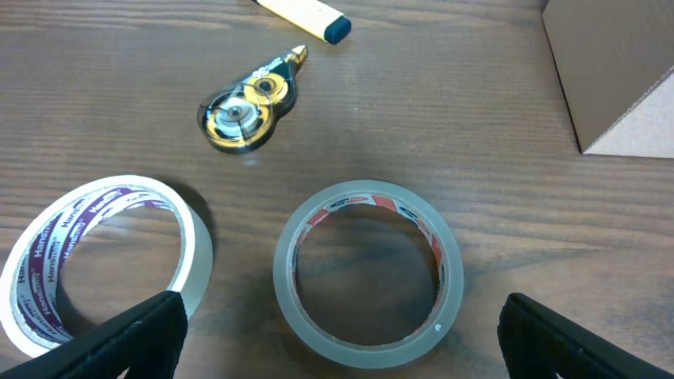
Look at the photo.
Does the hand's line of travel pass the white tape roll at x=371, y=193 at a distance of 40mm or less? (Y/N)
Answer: Y.
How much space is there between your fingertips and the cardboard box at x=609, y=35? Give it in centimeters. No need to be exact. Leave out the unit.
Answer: 21
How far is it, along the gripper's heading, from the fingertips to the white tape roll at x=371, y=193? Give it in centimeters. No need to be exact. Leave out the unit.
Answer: 10
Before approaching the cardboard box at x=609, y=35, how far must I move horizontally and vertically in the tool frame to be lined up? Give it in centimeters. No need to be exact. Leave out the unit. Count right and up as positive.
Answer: [15, 7]
